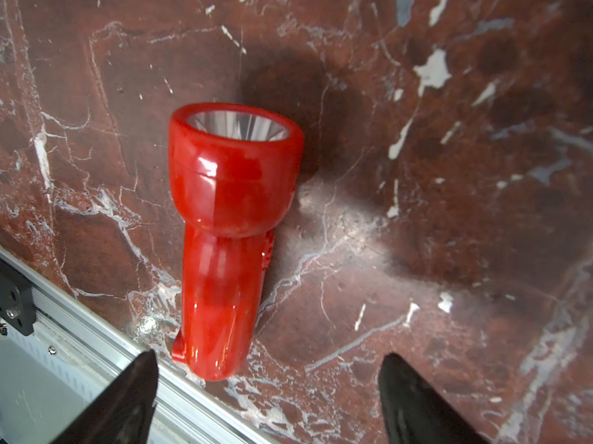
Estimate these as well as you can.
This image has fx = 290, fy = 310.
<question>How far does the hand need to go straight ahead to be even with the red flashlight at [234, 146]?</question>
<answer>18 millimetres</answer>
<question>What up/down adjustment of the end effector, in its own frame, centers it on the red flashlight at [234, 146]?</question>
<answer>up 64 millimetres</answer>
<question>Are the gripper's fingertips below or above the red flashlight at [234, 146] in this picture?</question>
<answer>below</answer>
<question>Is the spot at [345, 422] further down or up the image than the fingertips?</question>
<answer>down</answer>
